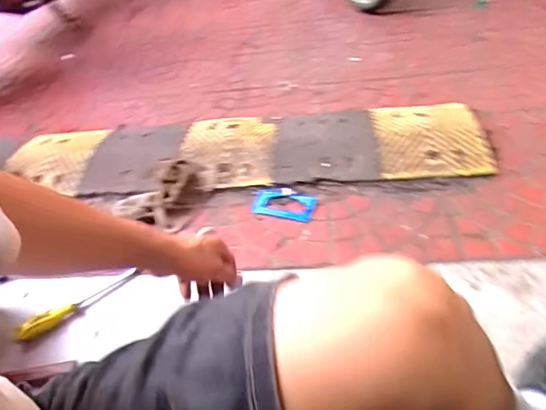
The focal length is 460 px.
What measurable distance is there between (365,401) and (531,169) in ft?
3.006

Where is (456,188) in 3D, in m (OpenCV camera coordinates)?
(0.408, -0.037, 1.009)

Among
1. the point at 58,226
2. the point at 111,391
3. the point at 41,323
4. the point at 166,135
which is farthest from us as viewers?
the point at 166,135

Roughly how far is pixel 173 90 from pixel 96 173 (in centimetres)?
43.0

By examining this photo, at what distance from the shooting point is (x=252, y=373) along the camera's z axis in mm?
284

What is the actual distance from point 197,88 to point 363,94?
1.723ft

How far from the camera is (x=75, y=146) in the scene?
1262 mm

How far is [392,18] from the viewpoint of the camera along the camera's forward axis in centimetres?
171.5

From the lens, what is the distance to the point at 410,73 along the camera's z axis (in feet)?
4.479

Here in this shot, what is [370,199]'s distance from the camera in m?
1.006

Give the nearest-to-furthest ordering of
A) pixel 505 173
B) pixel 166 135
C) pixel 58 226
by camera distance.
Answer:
pixel 58 226 < pixel 505 173 < pixel 166 135

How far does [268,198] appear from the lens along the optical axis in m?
1.045

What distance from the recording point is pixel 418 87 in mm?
1325

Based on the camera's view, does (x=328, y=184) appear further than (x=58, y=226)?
Yes

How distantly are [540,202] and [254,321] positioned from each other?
859 mm

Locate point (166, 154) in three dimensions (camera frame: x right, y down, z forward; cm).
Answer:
(-27.5, -13.0, 118.6)

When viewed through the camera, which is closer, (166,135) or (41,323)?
(41,323)

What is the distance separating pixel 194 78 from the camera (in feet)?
4.918

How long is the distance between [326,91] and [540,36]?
75.1 cm

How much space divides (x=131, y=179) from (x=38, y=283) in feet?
1.076

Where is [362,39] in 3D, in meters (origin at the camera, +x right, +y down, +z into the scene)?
(0.320, -0.590, 1.625)

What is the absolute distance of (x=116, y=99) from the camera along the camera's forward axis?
153.6 cm

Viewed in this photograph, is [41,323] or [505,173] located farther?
[505,173]
